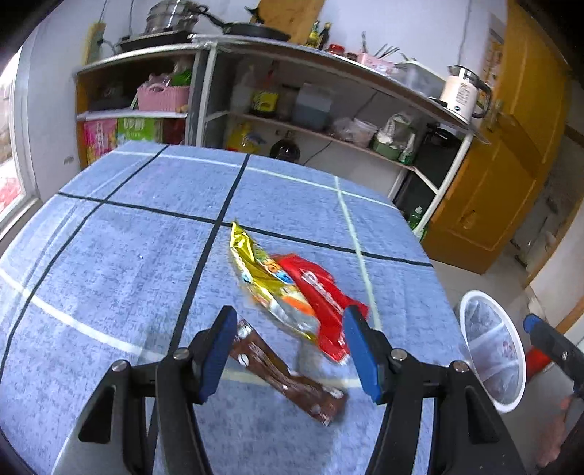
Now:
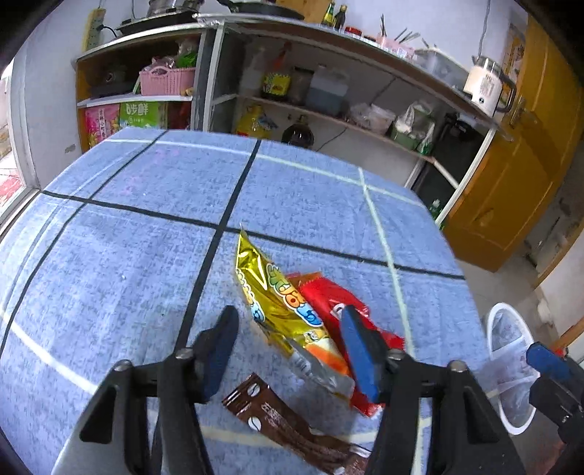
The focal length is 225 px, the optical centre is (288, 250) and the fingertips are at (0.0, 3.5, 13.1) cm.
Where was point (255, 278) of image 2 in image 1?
[245, 253]
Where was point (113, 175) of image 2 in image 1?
[124, 181]
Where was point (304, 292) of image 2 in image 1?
[282, 264]
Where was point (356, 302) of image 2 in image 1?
[325, 276]
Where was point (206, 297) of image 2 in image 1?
[207, 270]
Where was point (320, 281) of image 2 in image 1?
[296, 258]
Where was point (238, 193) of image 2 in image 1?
[231, 197]
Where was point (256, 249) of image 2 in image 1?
[246, 233]
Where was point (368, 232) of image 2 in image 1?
[340, 228]
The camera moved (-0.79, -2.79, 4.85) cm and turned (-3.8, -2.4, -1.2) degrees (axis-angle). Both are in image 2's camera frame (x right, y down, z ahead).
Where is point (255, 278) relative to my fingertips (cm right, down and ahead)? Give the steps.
Match in image 1: (245, 253)
Lens distortion: small
Corrected for the turn = (245, 253) rotated by (3.8, 2.4, 1.2) degrees = (255, 237)
Shift in y = 237 − 278 = -41 px
Pixels from centre = 237 − 250 = -13 px
Depth = (focal length × move down − pixels from centre × move ahead) / shift = (225 × (-2.79) − (-13) × 4.85) / (-41) = (-627.75 − (-63.05)) / (-41) = -564.7 / (-41) = 13.8 cm
Right of the camera = (x − centre x) × depth / focal length = (255 − 288) × 13.8 / 225 = -2.0 cm
Down from the camera = (y − centre y) × depth / focal length = (278 − 250) × 13.8 / 225 = 1.7 cm
Offset = (right, down, depth) − fingertips = (-2.0, 1.7, 13.8) − (0.0, 3.5, 13.1) = (-2.0, -1.8, 0.7) cm
Would closing now pinch that exact spot? maybe
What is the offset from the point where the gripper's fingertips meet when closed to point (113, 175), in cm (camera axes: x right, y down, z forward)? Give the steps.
Match in image 1: (124, 181)
Lens distortion: too large to triangulate
Estimated depth ≈ 20.1 cm
Right of the camera ≈ -21.5 cm
Down from the camera ≈ -9.3 cm
Offset = (right, down, depth) − fingertips = (-21.5, -9.3, 20.1) − (0.0, 3.5, 13.1) = (-21.5, -12.8, 7.0) cm
Would closing now pinch that exact spot? no
